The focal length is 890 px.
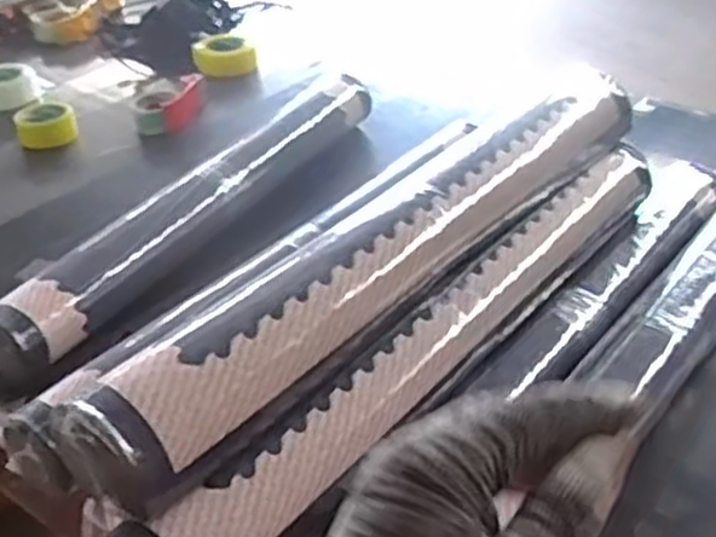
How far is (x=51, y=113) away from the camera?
1699 millimetres

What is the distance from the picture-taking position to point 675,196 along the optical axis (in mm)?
1498

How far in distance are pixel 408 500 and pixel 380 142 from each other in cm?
143.8

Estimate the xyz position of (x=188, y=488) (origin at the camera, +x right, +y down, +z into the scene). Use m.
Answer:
(-0.128, 0.166, 0.678)

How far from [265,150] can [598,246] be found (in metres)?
0.599

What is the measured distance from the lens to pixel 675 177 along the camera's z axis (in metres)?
1.482

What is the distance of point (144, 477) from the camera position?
2.178 feet

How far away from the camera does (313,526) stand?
2.601 ft

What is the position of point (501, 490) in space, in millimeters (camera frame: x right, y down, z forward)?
(45, 69, 274)

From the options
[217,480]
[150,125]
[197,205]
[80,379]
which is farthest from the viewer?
[150,125]

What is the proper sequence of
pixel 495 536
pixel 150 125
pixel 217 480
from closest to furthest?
1. pixel 495 536
2. pixel 217 480
3. pixel 150 125

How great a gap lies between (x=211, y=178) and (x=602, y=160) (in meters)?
0.568

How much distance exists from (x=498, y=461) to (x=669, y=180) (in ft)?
4.329

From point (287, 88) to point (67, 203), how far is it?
0.585 meters

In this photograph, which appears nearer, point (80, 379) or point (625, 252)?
point (80, 379)

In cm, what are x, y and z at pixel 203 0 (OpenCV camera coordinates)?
(-35.9, -62.4, 208.7)

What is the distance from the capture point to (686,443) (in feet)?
3.073

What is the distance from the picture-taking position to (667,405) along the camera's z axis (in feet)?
3.091

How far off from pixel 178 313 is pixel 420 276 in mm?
320

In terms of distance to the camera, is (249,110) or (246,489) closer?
(246,489)

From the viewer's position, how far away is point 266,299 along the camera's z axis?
29.41 inches

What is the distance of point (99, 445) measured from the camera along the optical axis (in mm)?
647

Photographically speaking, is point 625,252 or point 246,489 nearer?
point 246,489
